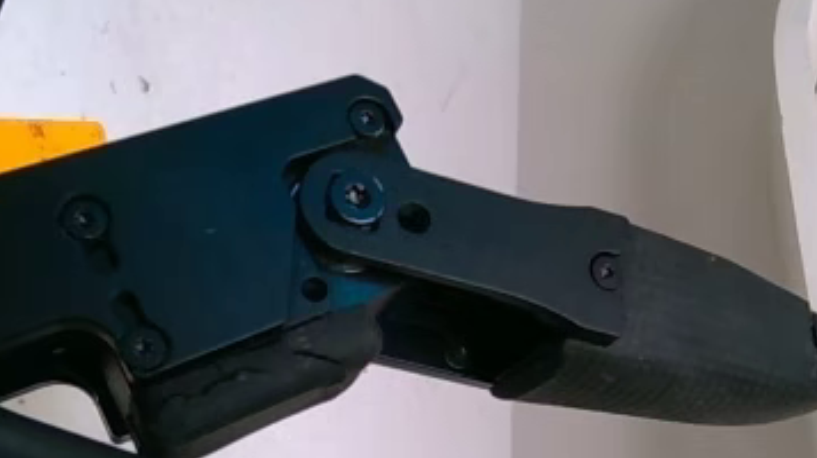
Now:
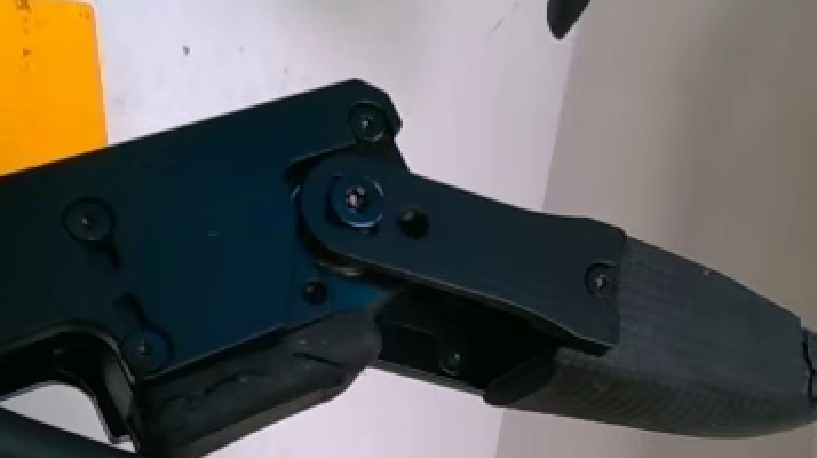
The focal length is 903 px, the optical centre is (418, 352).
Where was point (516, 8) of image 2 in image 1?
[466, 71]
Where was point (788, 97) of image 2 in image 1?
[728, 123]
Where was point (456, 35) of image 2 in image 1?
[415, 108]
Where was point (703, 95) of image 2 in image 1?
[646, 133]
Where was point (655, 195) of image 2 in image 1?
hidden
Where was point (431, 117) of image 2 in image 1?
hidden
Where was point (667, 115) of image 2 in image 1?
[614, 157]
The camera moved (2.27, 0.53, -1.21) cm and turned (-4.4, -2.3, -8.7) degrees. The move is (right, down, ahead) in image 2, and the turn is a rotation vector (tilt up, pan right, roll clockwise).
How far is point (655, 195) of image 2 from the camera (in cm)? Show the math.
In image 1: hidden, so can't triangulate
Estimated depth ≈ 106.8 cm
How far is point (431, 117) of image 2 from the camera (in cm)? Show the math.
In image 1: hidden, so can't triangulate
Estimated depth ≈ 54.0 cm
